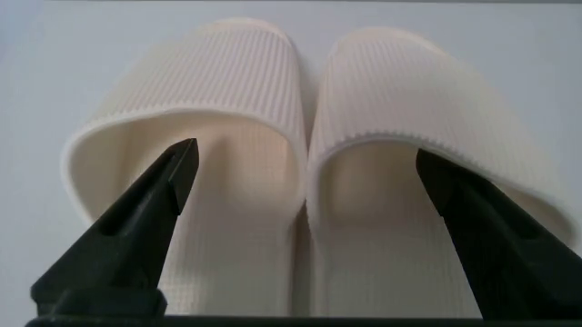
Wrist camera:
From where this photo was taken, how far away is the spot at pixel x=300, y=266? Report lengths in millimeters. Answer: Depth: 137 millimeters.
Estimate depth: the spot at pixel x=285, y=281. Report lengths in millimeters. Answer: Close to 132 millimeters.
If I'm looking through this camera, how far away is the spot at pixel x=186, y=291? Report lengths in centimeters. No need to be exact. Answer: 13 centimeters.
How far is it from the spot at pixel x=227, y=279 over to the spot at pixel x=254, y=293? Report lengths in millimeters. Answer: approx 13 millimeters
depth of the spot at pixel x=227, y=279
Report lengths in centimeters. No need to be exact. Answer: 13 centimeters or so.
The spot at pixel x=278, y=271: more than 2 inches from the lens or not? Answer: yes
